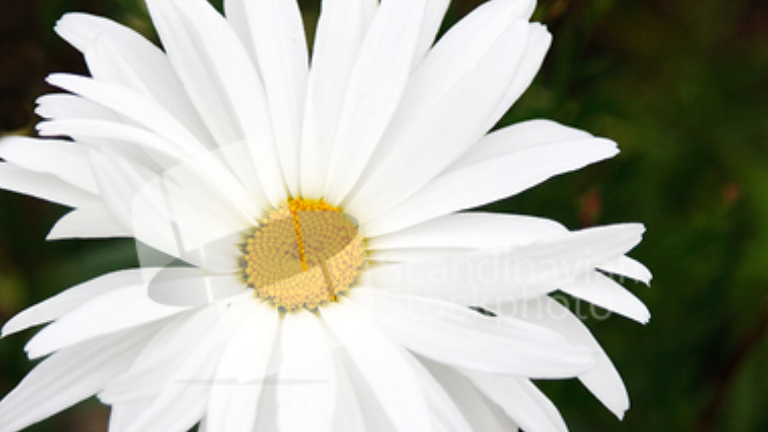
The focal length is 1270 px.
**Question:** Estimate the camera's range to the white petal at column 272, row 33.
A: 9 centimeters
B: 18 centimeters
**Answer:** B

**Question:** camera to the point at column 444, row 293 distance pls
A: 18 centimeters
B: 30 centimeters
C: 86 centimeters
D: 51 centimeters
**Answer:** A

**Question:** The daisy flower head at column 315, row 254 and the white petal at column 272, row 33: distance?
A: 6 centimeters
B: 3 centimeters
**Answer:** B

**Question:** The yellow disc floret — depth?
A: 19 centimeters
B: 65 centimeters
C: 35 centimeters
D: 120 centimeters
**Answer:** A

